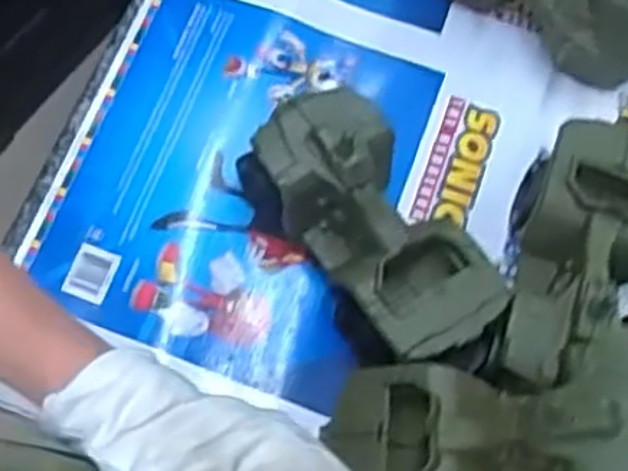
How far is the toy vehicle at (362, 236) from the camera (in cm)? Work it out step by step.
Edges: (279, 103), (463, 348)
Physical span ≈ 18.5 cm
Span in the image = √((463 - 279)² + (348 - 103)²) = 306 px
Focal length ≈ 880 px
Depth = focal length · physical span / span in the image = 880 · 18.5 / 306 = 53.2 cm
